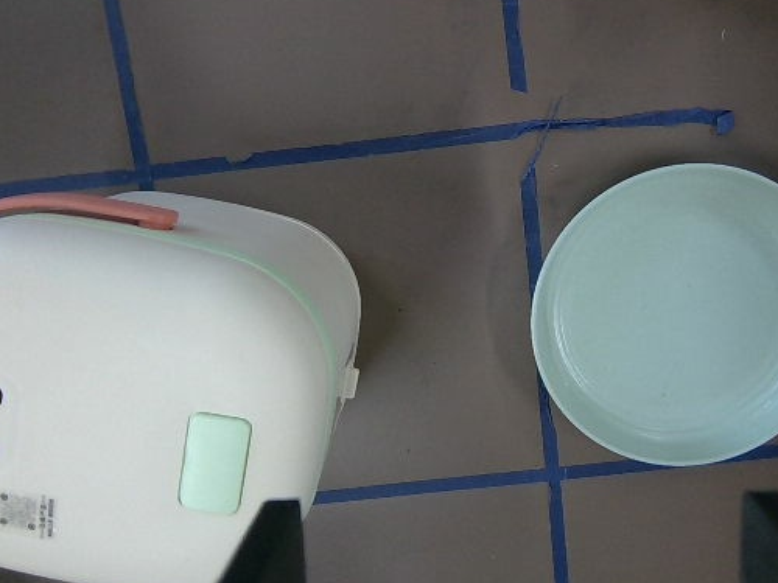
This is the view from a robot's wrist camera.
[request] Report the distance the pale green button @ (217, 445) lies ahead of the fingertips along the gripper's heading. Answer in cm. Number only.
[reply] 13.5
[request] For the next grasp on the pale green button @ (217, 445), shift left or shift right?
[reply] left
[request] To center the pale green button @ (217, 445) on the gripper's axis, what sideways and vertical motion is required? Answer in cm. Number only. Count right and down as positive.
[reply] (-11.4, 3.8)
